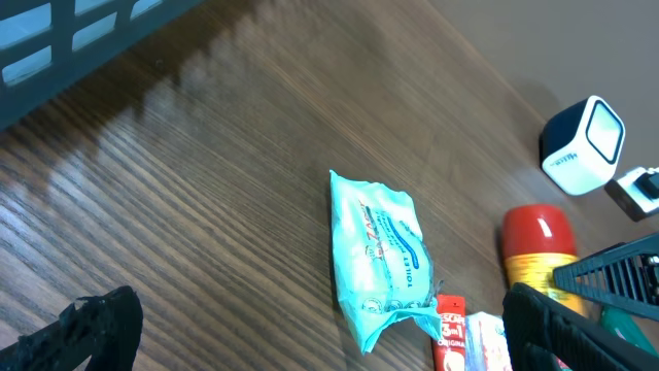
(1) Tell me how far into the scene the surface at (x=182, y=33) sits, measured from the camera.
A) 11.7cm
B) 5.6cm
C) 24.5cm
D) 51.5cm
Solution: C
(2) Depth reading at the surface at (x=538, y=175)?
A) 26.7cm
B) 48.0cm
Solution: B
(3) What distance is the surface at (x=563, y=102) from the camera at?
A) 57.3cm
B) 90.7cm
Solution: A
